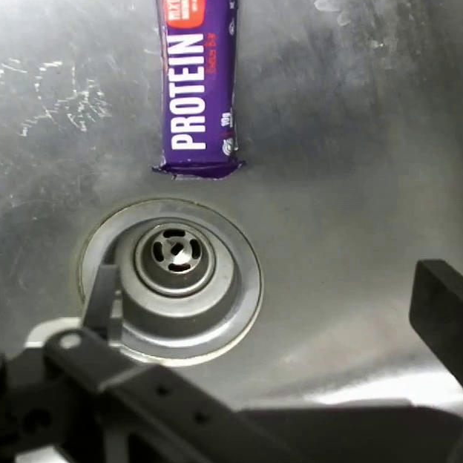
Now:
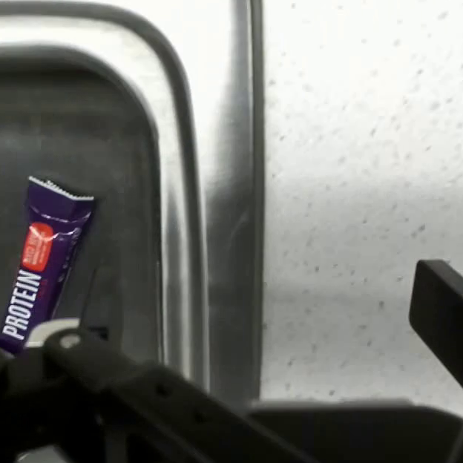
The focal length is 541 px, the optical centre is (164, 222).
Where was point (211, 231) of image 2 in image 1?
out of view
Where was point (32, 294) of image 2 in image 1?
[197, 69]
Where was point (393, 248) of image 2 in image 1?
out of view
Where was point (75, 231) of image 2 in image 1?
out of view
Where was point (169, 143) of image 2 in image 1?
out of view
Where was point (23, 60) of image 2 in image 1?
out of view
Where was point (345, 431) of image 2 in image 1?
on the gripper
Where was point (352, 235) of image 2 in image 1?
out of view
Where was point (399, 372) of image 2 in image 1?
out of view
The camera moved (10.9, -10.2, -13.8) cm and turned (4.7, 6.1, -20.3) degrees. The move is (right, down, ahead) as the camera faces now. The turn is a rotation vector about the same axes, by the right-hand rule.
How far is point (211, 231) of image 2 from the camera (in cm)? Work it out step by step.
Match in image 1: out of view, so can't triangulate
Depth by eye ≈ 26.5 cm
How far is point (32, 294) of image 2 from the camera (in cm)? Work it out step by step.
Match in image 1: (197, 69)
Lens distortion: small
Without the rotation = (197, 69) rotated by (-4.7, -6.1, 20.3) degrees = (183, 126)
Disparity in y = 126 - 294 = -168 px
Pixels from centre = 126 - 222 = -96 px
Depth = (focal length · move down - pixels from centre · move ahead) / disparity = (541 · (-10.2) - (-96) · (-13.8)) / (-168) = (-5518.2 - 1324.8) / (-168) = -6843 / (-168) = 40.7 cm
